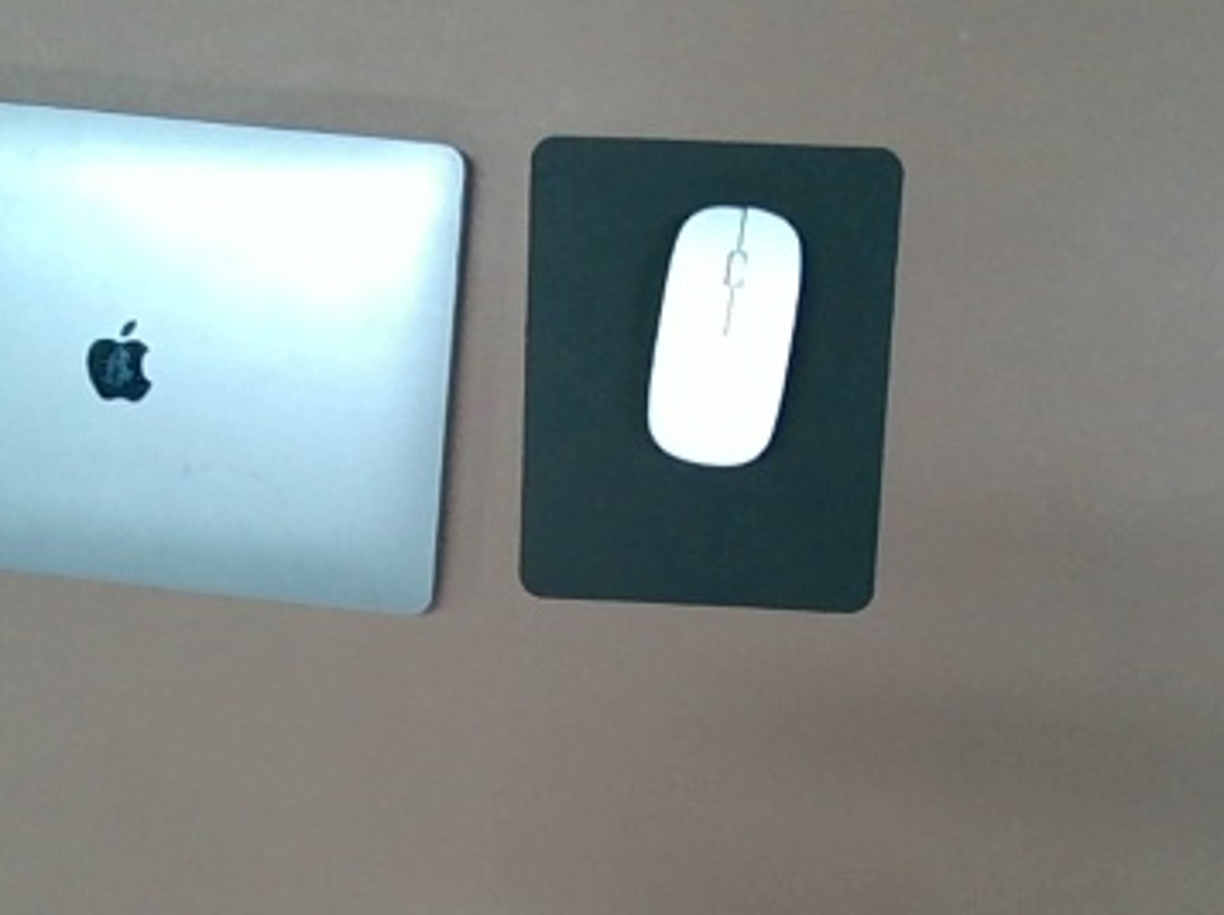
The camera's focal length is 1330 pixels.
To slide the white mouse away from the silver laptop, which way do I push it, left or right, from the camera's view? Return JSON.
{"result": "right"}
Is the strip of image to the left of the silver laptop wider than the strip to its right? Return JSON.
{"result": "no"}
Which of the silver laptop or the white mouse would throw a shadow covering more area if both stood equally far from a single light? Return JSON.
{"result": "the silver laptop"}
